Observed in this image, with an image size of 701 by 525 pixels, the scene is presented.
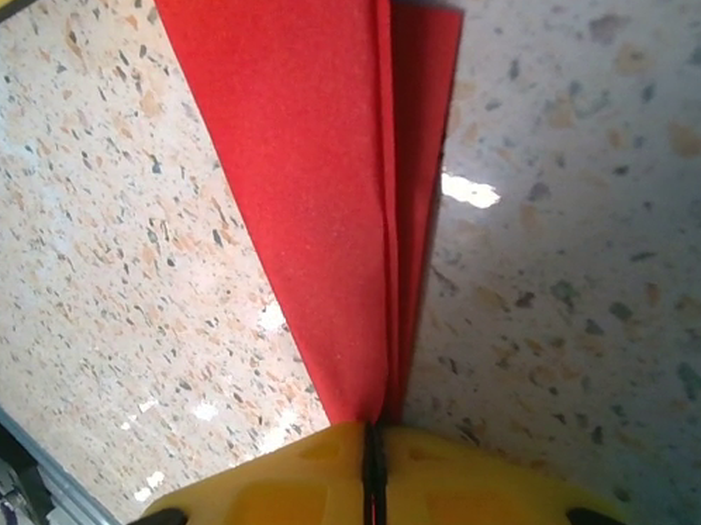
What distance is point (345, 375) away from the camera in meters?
0.09

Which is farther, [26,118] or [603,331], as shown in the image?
[26,118]

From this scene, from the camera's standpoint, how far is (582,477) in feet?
0.23

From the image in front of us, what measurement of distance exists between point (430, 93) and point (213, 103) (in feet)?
0.11

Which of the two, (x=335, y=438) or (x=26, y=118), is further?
(x=26, y=118)

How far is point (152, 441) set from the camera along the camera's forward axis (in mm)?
167

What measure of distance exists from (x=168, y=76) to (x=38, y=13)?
3.5cm

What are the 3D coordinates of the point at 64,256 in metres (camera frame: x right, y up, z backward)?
(-0.073, 0.001, -0.143)

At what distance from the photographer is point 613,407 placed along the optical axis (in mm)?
64

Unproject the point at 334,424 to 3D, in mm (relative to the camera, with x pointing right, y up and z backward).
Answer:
(-3, -27, -94)

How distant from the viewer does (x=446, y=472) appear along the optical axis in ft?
0.23

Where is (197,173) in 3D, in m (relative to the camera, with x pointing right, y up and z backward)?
(-0.025, 0.015, -0.091)

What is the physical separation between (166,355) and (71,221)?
3.9 cm

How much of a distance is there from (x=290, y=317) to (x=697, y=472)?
5.9 centimetres

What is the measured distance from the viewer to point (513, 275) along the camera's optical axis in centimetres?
6.3

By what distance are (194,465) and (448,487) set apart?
0.11 m

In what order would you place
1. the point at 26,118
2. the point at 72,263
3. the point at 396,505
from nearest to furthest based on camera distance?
the point at 396,505
the point at 26,118
the point at 72,263

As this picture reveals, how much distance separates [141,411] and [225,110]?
0.375 ft

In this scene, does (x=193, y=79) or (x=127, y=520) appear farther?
(x=127, y=520)

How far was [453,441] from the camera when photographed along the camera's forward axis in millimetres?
83

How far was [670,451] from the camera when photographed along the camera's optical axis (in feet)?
0.20

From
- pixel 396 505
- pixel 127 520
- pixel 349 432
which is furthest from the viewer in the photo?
pixel 127 520

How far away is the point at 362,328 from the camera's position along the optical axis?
8.1cm
